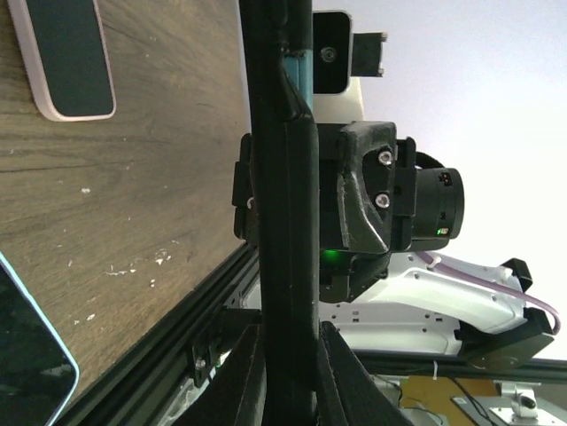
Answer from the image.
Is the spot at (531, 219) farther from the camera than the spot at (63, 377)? yes
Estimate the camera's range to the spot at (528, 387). 77.6 cm
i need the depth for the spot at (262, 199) 7.2 cm
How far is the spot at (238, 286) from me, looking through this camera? 63.2 cm
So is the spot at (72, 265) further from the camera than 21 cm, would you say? yes
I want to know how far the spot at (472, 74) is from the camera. 68.6 cm
